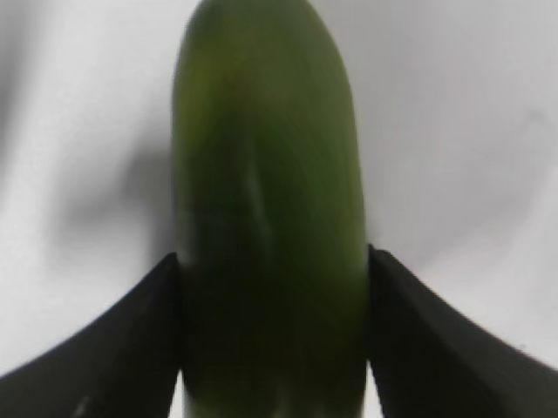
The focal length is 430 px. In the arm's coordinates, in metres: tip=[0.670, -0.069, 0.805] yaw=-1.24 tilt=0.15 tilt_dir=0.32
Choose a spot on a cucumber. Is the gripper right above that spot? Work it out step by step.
Cucumber: pixel (270, 202)
Going straight down, the gripper lands at: (276, 282)
Error right in the image ≈ -0.002 m
Error up in the image ≈ 0.032 m
Image right, in the arm's axes = (cos(yaw), sin(yaw)) = (cos(-1.24), sin(-1.24)) = (0.325, -0.946)
Image up, in the arm's axes = (-sin(yaw), cos(yaw)) = (0.946, 0.325)
Move = error right × image right + error up × image up = -0.002 × (0.325, -0.946) + 0.032 × (0.946, 0.325) = (0.030, 0.012) m
Target = tip + move = (0.670, -0.069) + (0.030, 0.012) = (0.700, -0.057) m
Length of the move = √(0.030² + 0.012²) = 0.032 m
Lined up (within 0.02 m)? 0.032 ≥ 0.02, so no
